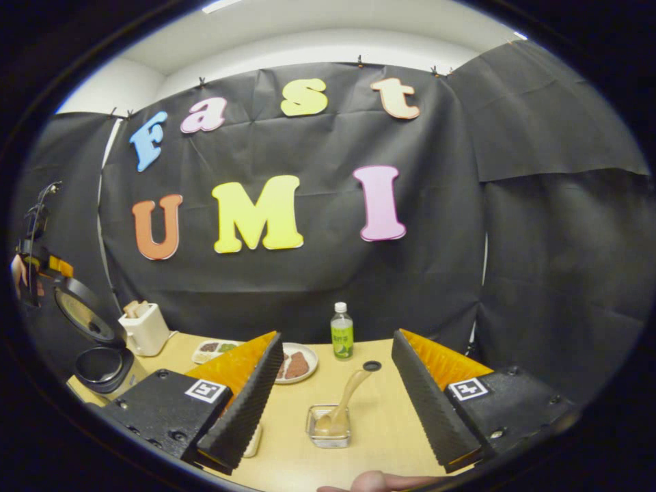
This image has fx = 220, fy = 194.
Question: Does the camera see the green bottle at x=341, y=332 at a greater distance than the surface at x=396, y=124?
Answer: No

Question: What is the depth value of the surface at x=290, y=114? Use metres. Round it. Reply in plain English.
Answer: The camera is separated from the surface at x=290, y=114 by 0.77 m.

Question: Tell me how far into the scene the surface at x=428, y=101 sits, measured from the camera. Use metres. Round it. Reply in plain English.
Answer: Seen from the camera, the surface at x=428, y=101 lies at a depth of 0.74 m.

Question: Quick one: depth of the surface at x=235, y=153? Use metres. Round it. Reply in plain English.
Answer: Seen from the camera, the surface at x=235, y=153 lies at a depth of 0.77 m.

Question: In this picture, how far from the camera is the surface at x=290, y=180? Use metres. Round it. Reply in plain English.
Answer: Along the camera's viewing axis, the surface at x=290, y=180 is 0.79 m out.

